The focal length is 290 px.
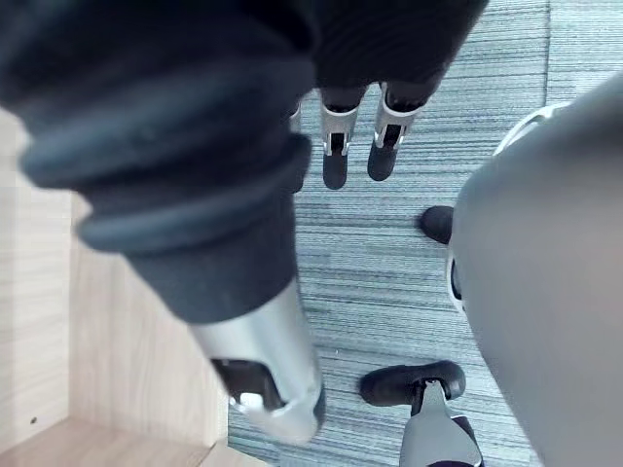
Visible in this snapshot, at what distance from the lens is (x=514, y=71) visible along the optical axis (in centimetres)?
50.9

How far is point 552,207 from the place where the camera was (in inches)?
4.07

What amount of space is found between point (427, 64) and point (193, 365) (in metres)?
0.641

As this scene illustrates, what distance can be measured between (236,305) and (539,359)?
0.130m

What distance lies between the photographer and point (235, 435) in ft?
2.122

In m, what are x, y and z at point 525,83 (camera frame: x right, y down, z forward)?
(0.382, -0.277, 0.505)

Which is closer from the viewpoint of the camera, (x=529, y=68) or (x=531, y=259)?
(x=531, y=259)

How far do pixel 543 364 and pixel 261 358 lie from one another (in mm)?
120

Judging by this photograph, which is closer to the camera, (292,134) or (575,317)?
(292,134)

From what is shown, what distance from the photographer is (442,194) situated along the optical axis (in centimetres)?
54.2

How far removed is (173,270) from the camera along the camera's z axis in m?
0.058

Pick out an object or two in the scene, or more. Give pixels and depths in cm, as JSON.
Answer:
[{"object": "carpet", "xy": [389, 282], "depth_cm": 56.9}]

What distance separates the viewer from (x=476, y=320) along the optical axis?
0.519 ft

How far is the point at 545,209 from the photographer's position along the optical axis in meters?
0.106

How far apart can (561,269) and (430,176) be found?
0.485 m

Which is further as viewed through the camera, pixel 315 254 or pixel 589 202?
pixel 315 254

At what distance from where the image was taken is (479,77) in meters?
0.521

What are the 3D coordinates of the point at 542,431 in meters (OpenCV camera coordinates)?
(0.108, 0.084, 0.131)
